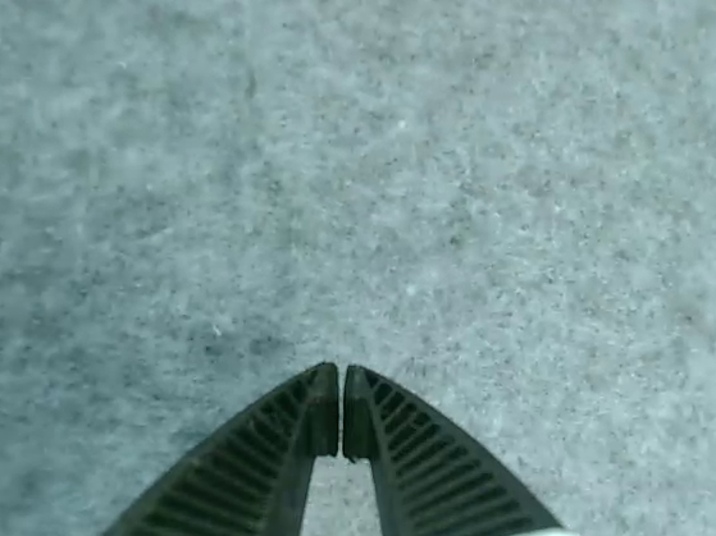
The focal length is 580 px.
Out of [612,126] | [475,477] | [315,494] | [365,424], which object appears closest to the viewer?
[475,477]

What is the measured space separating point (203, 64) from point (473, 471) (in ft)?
0.427

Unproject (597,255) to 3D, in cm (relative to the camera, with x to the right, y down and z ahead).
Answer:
(7.4, -0.4, 17.5)

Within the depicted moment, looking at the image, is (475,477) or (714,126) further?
(714,126)

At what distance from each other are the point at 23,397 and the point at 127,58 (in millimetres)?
91

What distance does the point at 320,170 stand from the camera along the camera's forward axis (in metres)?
0.164

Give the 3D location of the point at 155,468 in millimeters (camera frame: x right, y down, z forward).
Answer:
(-49, 48, 142)

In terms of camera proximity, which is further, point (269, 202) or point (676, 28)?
point (676, 28)

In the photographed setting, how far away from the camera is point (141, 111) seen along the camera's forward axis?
0.159 metres

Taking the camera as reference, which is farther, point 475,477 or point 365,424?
point 365,424

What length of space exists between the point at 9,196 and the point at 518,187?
0.138 metres

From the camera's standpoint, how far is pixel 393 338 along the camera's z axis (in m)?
0.159

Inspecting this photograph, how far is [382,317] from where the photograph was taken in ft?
0.523

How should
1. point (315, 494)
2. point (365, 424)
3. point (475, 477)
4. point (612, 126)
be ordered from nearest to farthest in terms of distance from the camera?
1. point (475, 477)
2. point (365, 424)
3. point (315, 494)
4. point (612, 126)

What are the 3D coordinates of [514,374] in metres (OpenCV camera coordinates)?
(0.045, 0.030, 0.163)

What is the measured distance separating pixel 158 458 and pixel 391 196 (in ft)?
0.300

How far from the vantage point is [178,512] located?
0.286ft

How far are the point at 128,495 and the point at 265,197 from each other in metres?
0.081

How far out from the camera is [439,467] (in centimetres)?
9.6

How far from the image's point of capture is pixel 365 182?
0.545ft

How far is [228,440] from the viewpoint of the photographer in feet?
0.332

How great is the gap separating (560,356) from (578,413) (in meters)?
0.017

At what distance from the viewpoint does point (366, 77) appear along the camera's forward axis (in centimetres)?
17.3
